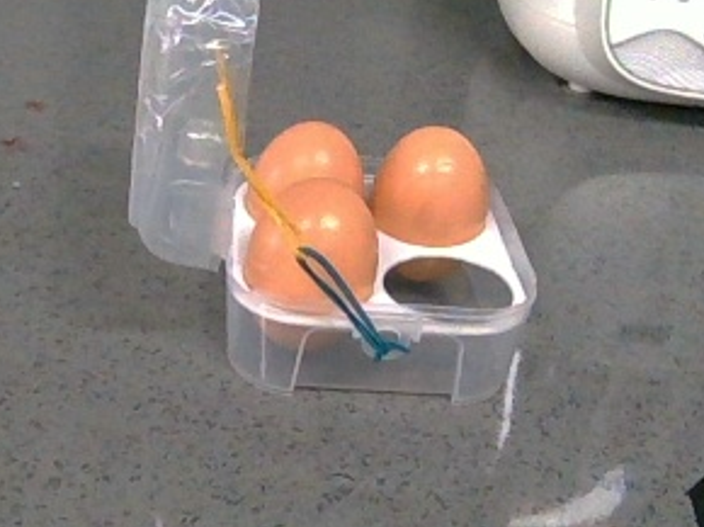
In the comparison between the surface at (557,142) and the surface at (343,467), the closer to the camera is the surface at (343,467).
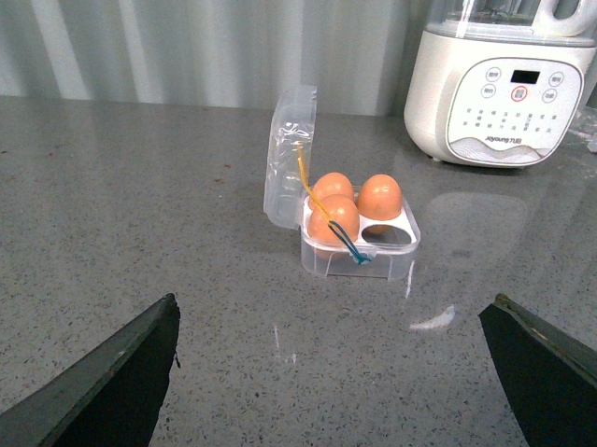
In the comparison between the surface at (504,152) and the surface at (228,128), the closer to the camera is the surface at (504,152).
